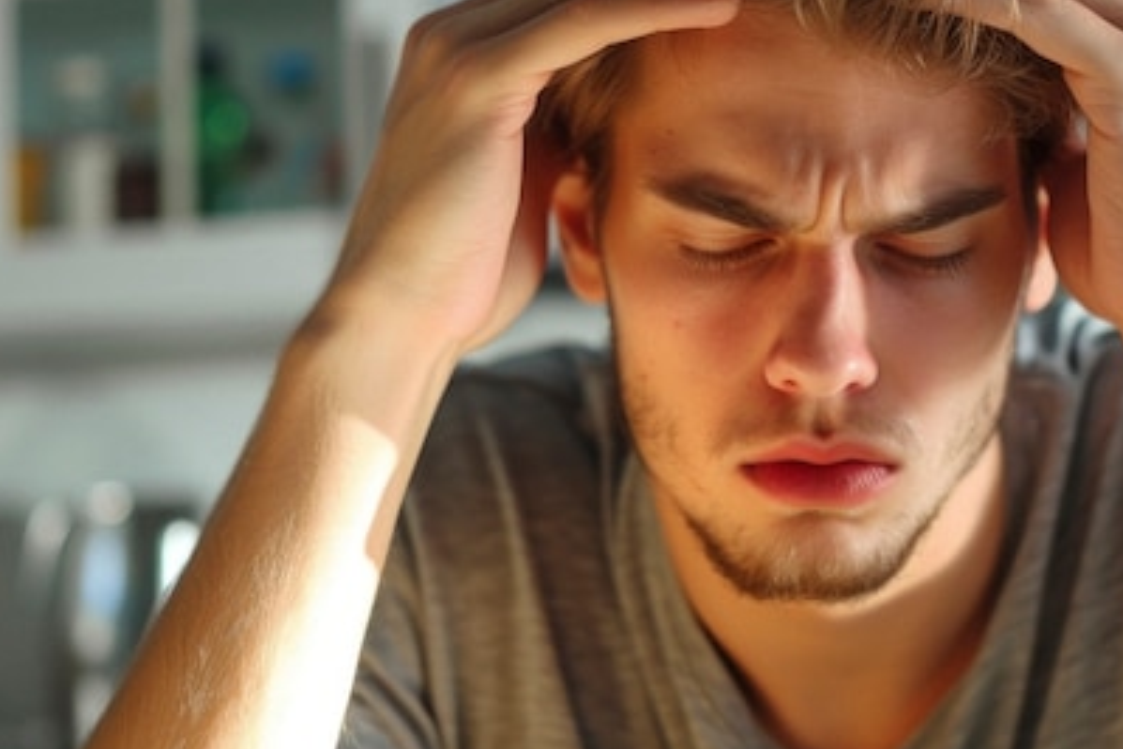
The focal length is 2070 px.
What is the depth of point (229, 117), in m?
2.459
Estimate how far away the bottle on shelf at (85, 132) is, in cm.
247.7
